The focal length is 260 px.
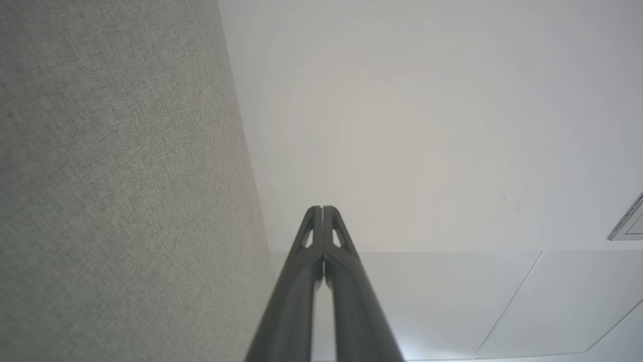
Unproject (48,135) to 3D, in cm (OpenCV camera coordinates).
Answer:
(-13.7, -2.3, 12.4)

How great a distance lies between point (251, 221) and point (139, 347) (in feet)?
0.757

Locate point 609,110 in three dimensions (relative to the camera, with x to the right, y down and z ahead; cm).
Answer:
(58.7, -14.2, 47.9)

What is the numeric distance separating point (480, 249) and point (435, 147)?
1.199 ft

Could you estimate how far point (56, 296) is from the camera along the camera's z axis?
0.130 meters

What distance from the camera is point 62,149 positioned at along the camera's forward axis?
13.1 cm

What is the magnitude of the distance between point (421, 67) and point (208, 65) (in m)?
0.393

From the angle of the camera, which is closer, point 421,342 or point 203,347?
point 203,347

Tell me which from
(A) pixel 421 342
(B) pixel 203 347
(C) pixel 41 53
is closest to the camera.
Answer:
(C) pixel 41 53

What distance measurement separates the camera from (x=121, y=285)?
0.169m

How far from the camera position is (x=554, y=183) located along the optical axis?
0.587 meters

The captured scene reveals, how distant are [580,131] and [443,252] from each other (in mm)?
436

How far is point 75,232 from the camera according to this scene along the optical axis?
139mm

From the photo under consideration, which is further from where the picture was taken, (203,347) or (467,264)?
(467,264)

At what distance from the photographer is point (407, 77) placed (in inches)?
19.79

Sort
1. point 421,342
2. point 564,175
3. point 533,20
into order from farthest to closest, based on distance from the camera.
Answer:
point 421,342 > point 564,175 > point 533,20

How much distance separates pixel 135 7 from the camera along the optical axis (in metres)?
0.176

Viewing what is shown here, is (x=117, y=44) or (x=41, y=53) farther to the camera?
(x=117, y=44)

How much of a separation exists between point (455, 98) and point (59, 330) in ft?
1.990

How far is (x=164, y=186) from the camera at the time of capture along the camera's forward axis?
207mm

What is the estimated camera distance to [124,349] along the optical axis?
0.559 feet

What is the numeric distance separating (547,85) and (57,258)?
27.58 inches

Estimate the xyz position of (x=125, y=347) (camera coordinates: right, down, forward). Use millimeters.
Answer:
(-131, 112, 171)
